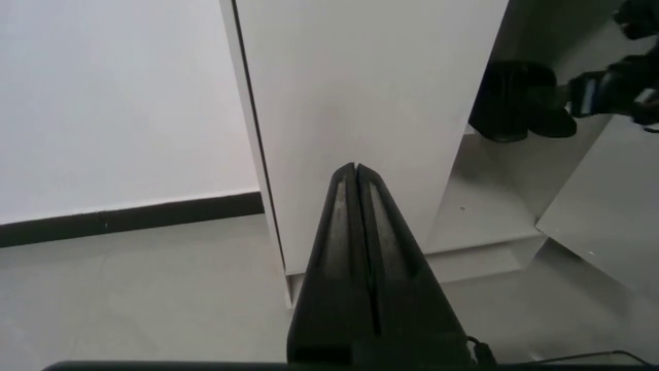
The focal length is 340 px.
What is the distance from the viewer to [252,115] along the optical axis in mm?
276

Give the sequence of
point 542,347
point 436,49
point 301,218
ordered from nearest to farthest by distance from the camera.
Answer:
1. point 436,49
2. point 301,218
3. point 542,347

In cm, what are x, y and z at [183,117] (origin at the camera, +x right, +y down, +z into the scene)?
(-21.4, -10.6, 50.1)

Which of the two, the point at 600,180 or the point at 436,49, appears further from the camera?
the point at 600,180

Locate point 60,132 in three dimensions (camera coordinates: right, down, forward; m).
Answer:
(-0.388, -0.082, 0.486)

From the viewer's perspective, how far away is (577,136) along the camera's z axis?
422 millimetres

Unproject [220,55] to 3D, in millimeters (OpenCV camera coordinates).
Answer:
(-142, -179, 450)

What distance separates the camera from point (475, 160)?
1.915ft

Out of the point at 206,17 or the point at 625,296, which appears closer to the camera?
the point at 206,17

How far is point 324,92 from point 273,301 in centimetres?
38.8

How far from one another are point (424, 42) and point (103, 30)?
0.393 meters

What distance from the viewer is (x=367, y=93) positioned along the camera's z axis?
0.282 meters

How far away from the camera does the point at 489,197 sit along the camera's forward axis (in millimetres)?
540

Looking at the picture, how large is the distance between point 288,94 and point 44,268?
0.593 metres

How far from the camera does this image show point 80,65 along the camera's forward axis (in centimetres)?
43.4

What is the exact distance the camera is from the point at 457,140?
33.9 cm

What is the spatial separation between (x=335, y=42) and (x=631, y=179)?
1.230 ft

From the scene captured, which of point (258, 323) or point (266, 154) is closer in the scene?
point (266, 154)

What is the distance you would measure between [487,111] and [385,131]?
0.561 ft

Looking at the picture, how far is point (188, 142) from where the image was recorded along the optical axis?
529mm

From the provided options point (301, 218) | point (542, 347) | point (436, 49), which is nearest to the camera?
point (436, 49)

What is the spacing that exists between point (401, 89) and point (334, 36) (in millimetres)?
75

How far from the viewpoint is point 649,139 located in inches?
13.59
